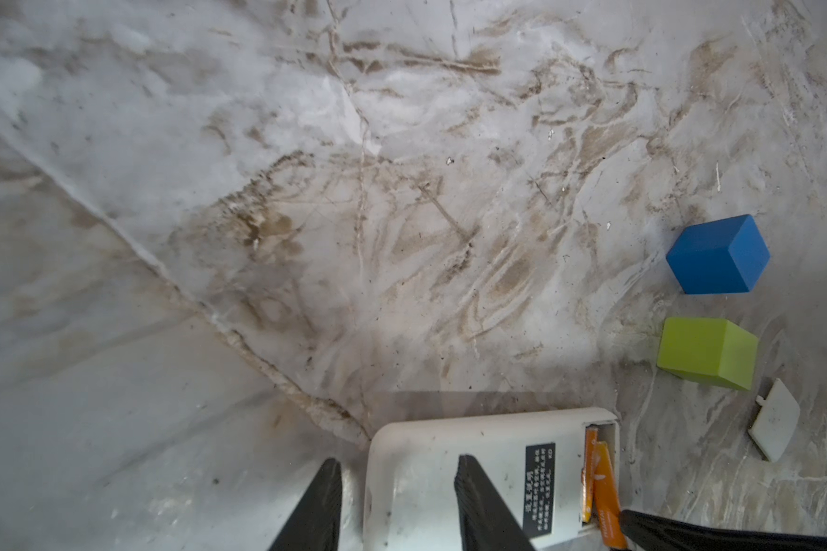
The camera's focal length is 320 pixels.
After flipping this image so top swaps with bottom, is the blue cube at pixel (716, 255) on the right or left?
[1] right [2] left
1
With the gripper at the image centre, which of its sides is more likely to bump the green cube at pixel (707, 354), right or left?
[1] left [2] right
2
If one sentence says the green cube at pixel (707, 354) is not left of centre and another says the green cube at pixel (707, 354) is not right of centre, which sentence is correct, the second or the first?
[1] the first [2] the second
1
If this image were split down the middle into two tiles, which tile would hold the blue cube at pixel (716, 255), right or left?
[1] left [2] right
2
